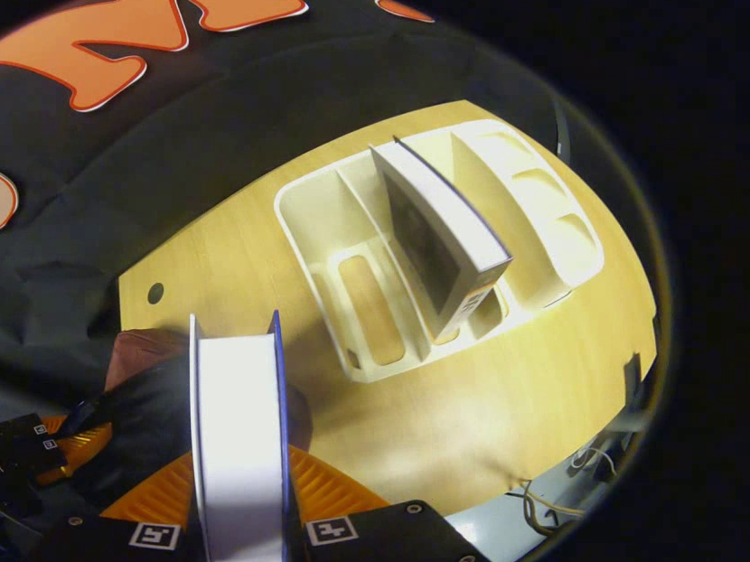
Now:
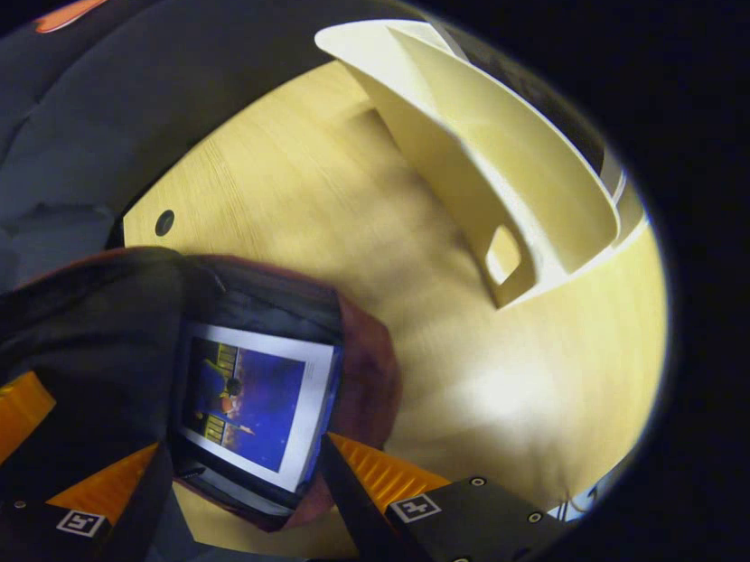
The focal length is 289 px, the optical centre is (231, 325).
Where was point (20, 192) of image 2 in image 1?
[40, 250]
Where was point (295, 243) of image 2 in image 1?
[249, 326]
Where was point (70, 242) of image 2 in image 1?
[74, 294]
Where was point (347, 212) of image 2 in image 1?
[285, 308]
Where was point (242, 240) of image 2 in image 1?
[213, 318]
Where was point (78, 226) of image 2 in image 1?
[80, 280]
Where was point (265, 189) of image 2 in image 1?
[232, 281]
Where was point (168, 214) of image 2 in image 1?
[158, 286]
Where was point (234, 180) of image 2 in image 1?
[211, 268]
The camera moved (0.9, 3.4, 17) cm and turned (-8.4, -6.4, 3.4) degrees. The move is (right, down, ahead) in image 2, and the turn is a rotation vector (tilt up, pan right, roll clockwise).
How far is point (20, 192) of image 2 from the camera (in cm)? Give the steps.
Same point in image 1: (40, 250)
Lens distortion: too large to triangulate
Depth by eye: about 36.9 cm
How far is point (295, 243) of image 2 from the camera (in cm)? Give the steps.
Same point in image 1: (249, 326)
Lens distortion: too large to triangulate
Depth by eye: about 32.1 cm
